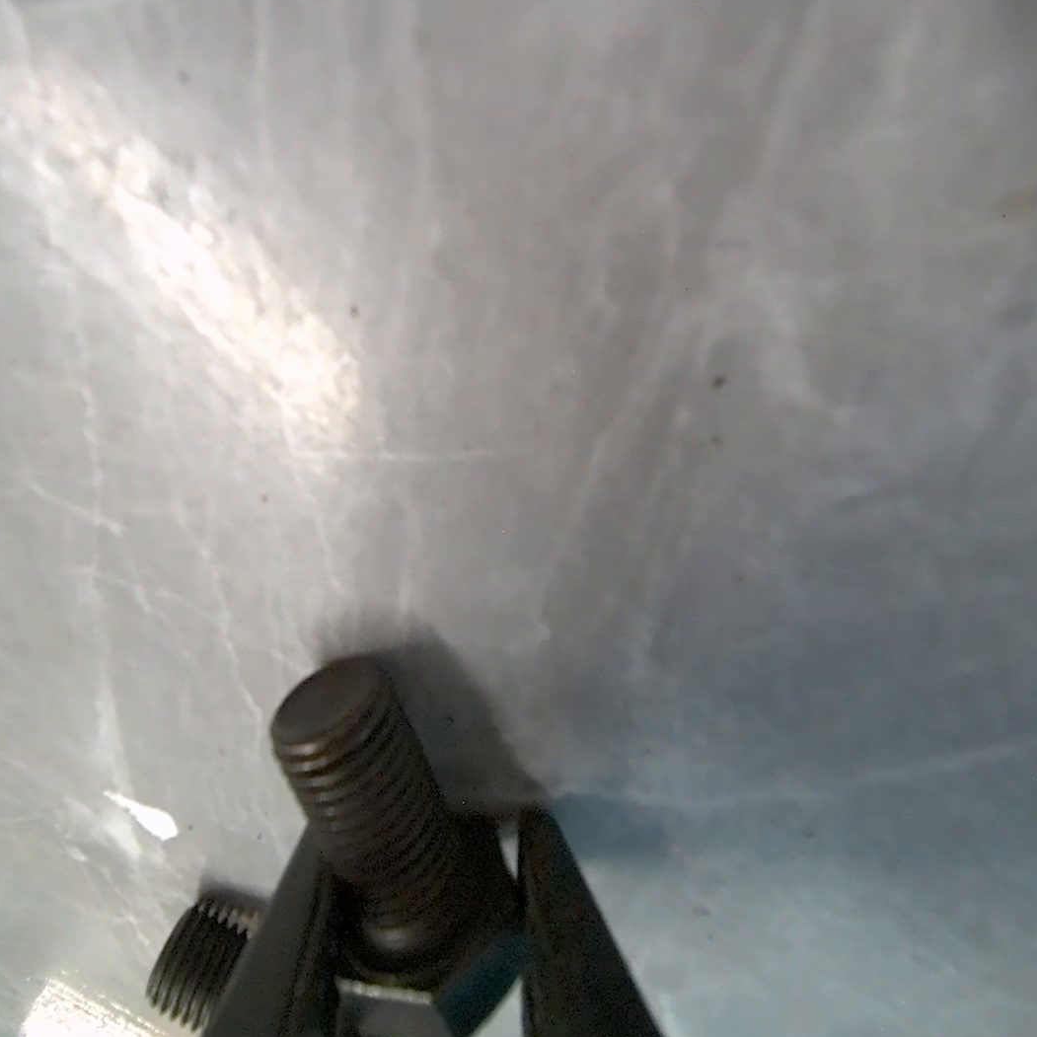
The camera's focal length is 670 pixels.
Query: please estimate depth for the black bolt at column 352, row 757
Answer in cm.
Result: Its depth is about 7 centimeters.
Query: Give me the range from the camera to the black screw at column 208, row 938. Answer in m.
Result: About 0.12 meters.
